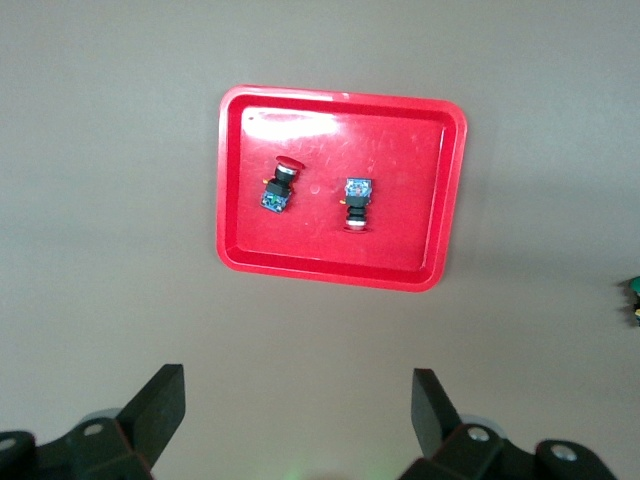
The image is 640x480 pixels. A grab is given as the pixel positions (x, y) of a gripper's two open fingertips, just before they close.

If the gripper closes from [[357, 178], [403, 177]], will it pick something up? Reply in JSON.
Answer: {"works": false, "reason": "finger_hits_object"}

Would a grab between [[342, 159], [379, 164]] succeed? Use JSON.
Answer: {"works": false, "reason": "misses"}

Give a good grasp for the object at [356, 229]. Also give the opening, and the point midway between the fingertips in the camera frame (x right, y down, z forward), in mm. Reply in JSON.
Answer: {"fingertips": [[339, 202], [375, 205]], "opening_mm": 53, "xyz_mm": [50, -58, 563]}

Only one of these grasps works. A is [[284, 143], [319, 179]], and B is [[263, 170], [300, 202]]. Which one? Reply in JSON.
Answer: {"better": "B", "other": "slips"}

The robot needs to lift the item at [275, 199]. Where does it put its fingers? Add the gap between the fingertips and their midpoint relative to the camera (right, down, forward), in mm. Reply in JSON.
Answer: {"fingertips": [[259, 178], [300, 188]], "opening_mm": 62, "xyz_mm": [-63, -89, 567]}

